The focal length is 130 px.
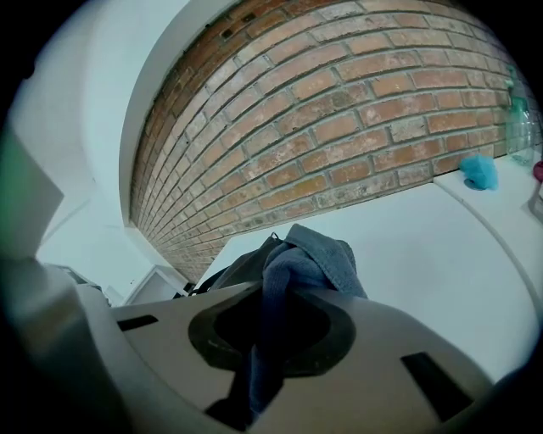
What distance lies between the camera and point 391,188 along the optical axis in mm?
279

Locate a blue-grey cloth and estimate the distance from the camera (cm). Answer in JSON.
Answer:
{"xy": [310, 258], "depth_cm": 9.4}

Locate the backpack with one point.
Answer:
[237,270]

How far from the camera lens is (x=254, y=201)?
0.450 meters

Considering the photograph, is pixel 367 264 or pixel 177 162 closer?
pixel 367 264

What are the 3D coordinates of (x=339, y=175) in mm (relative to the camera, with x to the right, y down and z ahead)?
(180, -115, 314)

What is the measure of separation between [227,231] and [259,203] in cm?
26.0

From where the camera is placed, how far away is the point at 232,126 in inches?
12.62

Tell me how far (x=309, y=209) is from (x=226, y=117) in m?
0.384

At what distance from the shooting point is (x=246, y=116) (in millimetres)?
294

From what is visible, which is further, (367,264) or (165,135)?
(165,135)

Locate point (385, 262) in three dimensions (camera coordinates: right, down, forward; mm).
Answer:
(204, 81, 181)

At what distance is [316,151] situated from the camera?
0.984ft

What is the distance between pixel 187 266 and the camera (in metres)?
1.261

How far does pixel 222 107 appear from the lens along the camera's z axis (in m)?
0.291

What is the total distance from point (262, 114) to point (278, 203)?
270 millimetres

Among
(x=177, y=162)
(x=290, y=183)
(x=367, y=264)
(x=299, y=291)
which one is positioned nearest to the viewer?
(x=299, y=291)

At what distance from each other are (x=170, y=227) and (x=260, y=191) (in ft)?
2.824

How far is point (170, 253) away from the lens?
1.249 metres
